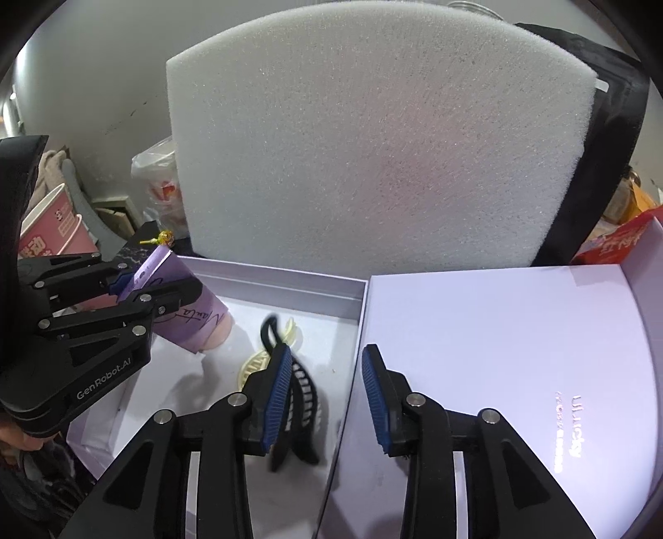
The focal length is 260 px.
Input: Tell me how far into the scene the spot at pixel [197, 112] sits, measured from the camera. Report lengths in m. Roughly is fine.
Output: 0.17 metres
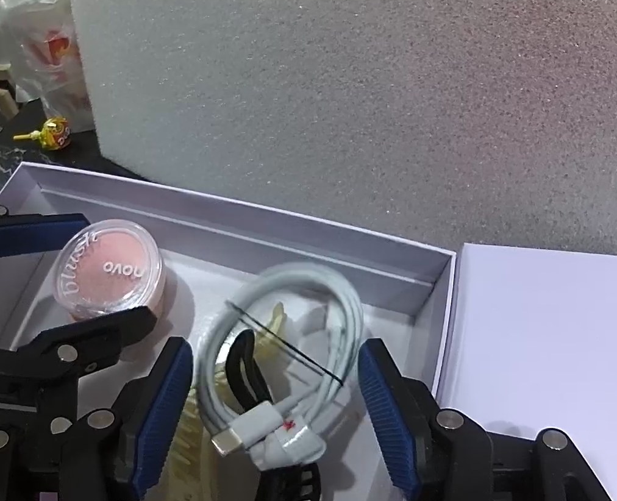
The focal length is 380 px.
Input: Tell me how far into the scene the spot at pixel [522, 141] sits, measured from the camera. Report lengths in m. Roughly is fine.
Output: 0.10 metres
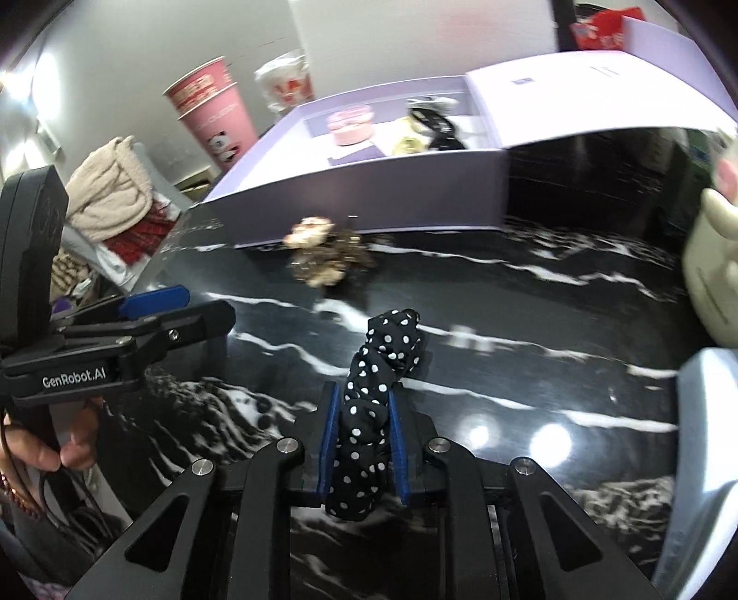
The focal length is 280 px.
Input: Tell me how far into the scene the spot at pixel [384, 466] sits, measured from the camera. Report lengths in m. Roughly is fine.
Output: 0.10 metres
